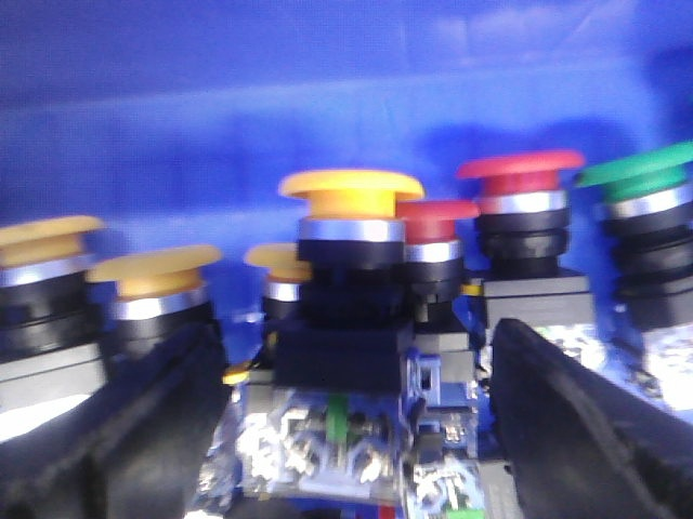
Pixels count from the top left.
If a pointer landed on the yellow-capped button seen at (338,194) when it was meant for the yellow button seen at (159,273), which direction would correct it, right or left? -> left
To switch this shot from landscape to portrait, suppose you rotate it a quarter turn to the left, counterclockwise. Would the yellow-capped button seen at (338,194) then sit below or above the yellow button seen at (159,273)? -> above
